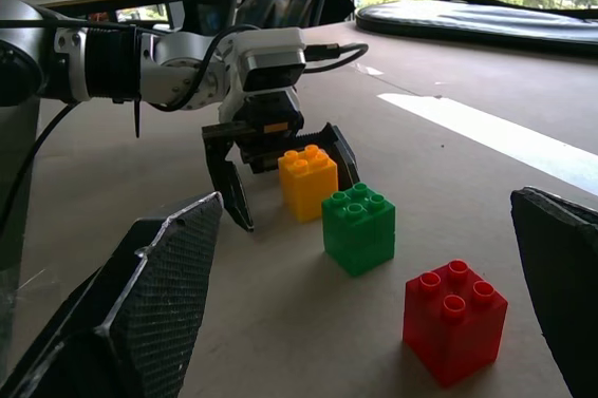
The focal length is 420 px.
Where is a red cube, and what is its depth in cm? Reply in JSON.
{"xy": [454, 310], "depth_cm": 16.3}
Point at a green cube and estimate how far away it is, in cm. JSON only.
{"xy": [357, 215], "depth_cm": 22.6}
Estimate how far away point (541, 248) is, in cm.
8.6
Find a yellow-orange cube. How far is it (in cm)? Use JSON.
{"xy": [309, 173], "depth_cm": 27.3}
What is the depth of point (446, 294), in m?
0.177
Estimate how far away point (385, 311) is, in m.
0.215
